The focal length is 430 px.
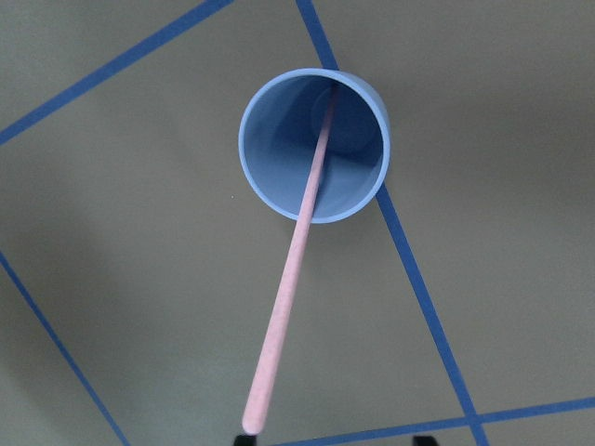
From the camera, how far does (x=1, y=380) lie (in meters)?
0.534

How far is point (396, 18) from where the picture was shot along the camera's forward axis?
27.7cm

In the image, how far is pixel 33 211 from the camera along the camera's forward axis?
41.7 cm

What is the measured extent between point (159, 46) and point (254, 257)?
0.600ft

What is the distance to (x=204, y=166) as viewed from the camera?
0.352 metres

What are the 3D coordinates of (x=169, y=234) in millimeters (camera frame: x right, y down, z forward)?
(-116, 12, 386)

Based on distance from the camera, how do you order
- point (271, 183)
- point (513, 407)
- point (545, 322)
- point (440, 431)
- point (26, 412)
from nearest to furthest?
1. point (271, 183)
2. point (545, 322)
3. point (513, 407)
4. point (440, 431)
5. point (26, 412)

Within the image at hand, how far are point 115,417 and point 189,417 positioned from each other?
0.332ft

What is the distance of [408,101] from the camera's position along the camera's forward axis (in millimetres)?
294

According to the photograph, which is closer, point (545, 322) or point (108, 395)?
point (545, 322)

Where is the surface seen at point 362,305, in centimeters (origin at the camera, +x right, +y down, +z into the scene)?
(5.3, 7.1, 36.2)

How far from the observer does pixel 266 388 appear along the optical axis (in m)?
0.159

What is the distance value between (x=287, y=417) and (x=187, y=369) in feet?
0.373

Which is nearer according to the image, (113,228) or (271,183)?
(271,183)

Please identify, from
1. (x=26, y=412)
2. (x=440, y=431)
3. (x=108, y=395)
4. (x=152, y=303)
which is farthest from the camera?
(x=26, y=412)

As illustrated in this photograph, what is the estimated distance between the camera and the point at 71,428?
53.3 centimetres

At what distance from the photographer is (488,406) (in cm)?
36.7

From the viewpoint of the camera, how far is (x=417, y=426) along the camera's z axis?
1.293ft

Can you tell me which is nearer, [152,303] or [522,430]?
[522,430]

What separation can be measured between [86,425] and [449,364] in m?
0.436

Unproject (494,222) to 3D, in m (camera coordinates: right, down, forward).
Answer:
(0.141, 0.001, 0.309)

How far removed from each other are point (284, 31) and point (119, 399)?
0.430 m

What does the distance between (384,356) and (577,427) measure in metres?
0.166
